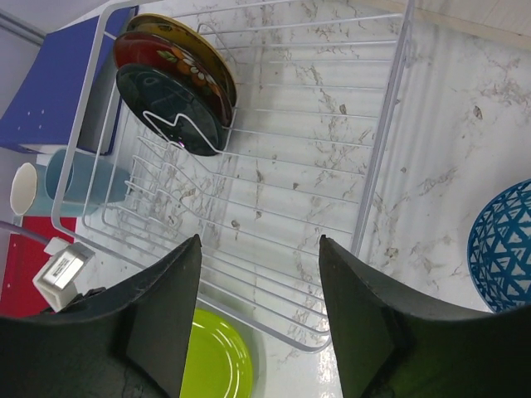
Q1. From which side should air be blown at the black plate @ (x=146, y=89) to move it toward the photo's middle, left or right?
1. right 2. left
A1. 2

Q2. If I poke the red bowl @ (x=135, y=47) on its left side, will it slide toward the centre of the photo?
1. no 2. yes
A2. 2

